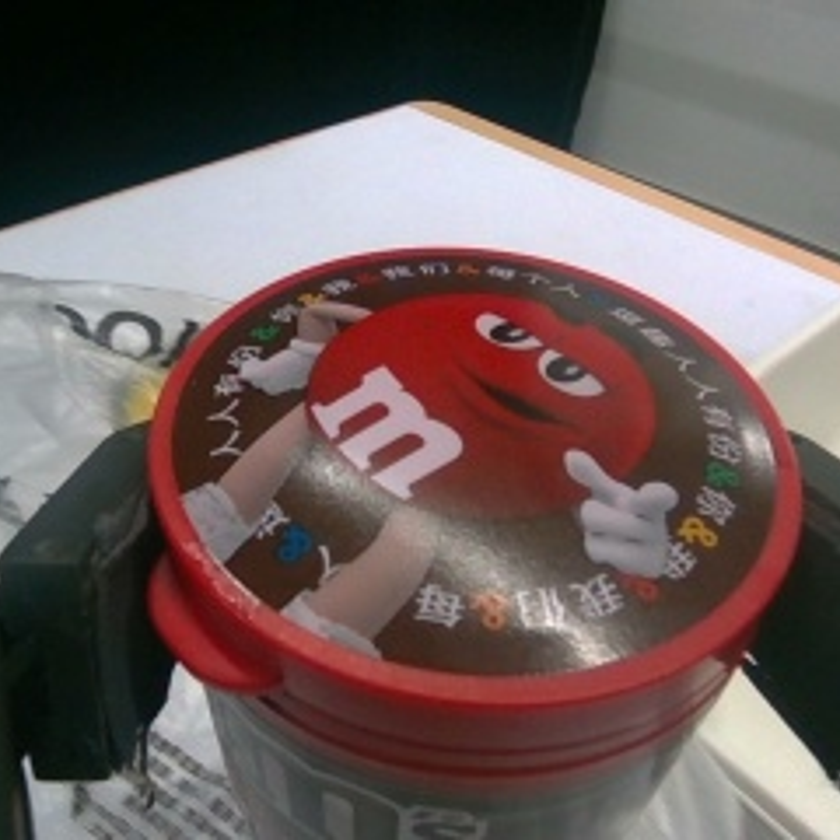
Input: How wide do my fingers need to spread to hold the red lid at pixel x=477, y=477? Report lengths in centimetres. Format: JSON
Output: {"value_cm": 5.3}
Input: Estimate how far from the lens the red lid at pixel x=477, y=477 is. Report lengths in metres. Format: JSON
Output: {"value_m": 0.059}
